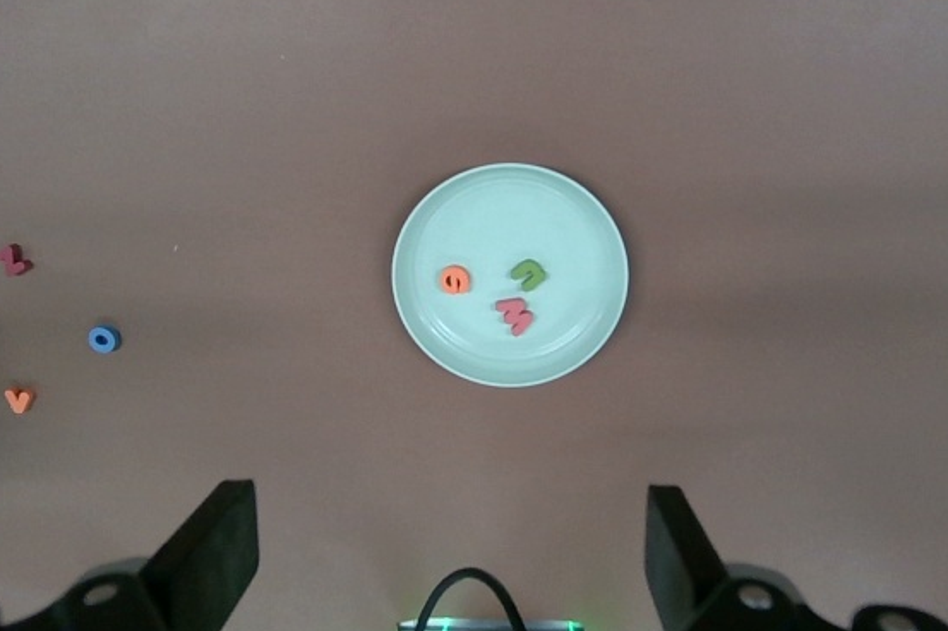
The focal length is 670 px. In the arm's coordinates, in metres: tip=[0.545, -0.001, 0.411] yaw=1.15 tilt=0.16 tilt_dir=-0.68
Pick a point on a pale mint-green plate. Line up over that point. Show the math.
Pale mint-green plate: pixel (494, 216)
Where the gripper would land: (502, 198)
Error right in the picture ≈ -0.008 m
Error up in the picture ≈ -0.017 m
Picture right, in the arm's axes = (cos(yaw), sin(yaw)) = (cos(1.15), sin(1.15)) = (0.408, 0.913)
Picture up, in the arm's axes = (-sin(yaw), cos(yaw)) = (-0.913, 0.408)
Move = error right × picture right + error up × picture up = -0.008 × (0.408, 0.913) + (-0.017) × (-0.913, 0.408) = (0.012, -0.014) m
Target = tip + move = (0.545, -0.001) + (0.012, -0.014) = (0.557, -0.015) m
Length of the move = √(0.012² + (-0.014)²) = 0.018 m
Already lined up (within 0.02 m)? 0.018 < 0.02, so yes
